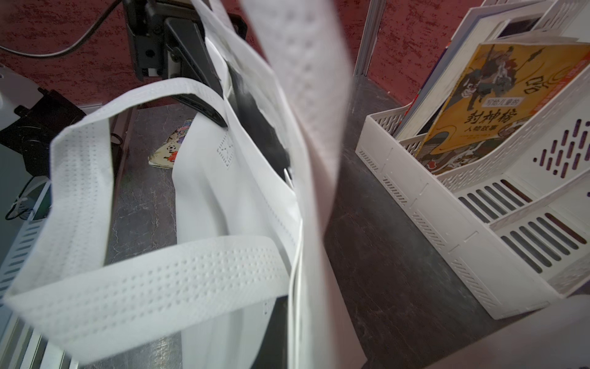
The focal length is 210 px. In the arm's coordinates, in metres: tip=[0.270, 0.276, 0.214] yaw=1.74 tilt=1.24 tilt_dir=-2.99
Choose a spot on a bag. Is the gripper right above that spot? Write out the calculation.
Bag: at (203, 287)
Spot straight below the gripper: (292, 298)
Gap right in the image ≈ -0.034 m
Gap up in the image ≈ -0.002 m
Image right, in the arm's axes = (cos(yaw), sin(yaw)) = (cos(1.74), sin(1.74)) = (-0.168, 0.986)
Image up, in the arm's axes = (-sin(yaw), cos(yaw)) = (-0.986, -0.168)
Move = gap right × image right + gap up × image up = -0.034 × (-0.168, 0.986) + (-0.002) × (-0.986, -0.168) = (0.008, -0.033) m
New position = tip + move = (0.270, 0.276) + (0.008, -0.033) = (0.278, 0.243) m
Distance to move = √(0.008² + (-0.033)²) = 0.034 m
Lined up (within 0.02 m)? 0.034 ≥ 0.02, so no
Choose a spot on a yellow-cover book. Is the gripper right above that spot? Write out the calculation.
Yellow-cover book: at (515, 74)
Spot straight below the gripper: (292, 298)
Gap right in the image ≈ 0.277 m
Gap up in the image ≈ 0.238 m
Image right, in the arm's axes = (cos(yaw), sin(yaw)) = (cos(1.74), sin(1.74)) = (-0.168, 0.986)
Image up, in the arm's axes = (-sin(yaw), cos(yaw)) = (-0.986, -0.168)
Move = gap right × image right + gap up × image up = 0.277 × (-0.168, 0.986) + 0.238 × (-0.986, -0.168) = (-0.281, 0.233) m
New position = tip + move = (0.270, 0.276) + (-0.281, 0.233) = (-0.011, 0.509) m
Distance to move = √((-0.281)² + 0.233²) = 0.365 m
Lined up (within 0.02 m)? 0.365 ≥ 0.02, so no
